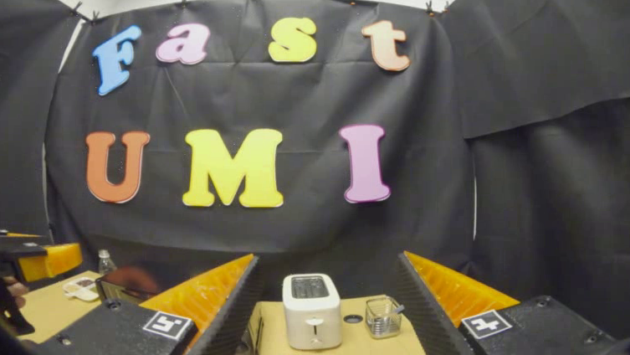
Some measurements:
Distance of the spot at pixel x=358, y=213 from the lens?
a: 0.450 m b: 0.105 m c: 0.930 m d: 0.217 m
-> c
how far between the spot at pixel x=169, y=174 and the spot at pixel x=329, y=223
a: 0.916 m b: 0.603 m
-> b
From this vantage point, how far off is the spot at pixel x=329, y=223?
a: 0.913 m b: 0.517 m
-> a
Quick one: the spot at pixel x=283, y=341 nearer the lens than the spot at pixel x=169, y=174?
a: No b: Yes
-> b
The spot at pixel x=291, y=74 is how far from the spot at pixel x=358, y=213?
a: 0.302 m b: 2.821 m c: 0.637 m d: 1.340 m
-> c
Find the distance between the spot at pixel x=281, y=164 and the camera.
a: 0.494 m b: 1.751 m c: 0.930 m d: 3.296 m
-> c
